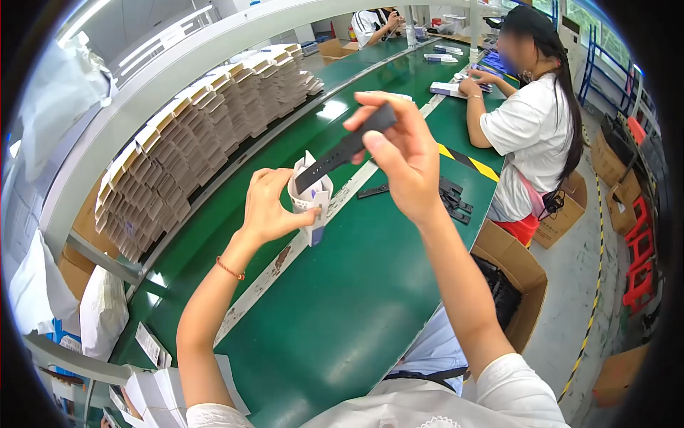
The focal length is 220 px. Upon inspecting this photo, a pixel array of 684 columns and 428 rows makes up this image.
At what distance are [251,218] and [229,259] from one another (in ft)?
0.22

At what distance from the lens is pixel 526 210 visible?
607mm

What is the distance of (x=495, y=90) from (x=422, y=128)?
993 millimetres

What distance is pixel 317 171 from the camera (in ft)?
0.75

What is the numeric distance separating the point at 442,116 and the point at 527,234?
0.64m

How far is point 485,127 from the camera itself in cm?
46.6

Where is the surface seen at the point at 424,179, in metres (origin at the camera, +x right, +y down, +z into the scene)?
(0.073, -0.034, 0.170)

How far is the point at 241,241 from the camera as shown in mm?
286

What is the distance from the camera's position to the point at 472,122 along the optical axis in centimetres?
50.9

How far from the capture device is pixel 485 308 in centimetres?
22.1

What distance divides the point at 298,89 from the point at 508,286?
1.27 metres

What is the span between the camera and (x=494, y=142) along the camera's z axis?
0.47 metres

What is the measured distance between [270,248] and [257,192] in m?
0.24

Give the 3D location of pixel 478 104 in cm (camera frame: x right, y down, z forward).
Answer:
(44.9, -36.6, 51.4)

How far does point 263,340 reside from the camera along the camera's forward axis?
1.291ft

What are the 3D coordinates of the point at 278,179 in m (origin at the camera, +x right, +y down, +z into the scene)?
(-0.080, -0.057, 0.293)

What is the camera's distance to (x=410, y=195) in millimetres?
176

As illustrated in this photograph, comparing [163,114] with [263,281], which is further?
[163,114]

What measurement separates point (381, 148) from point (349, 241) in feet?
1.10
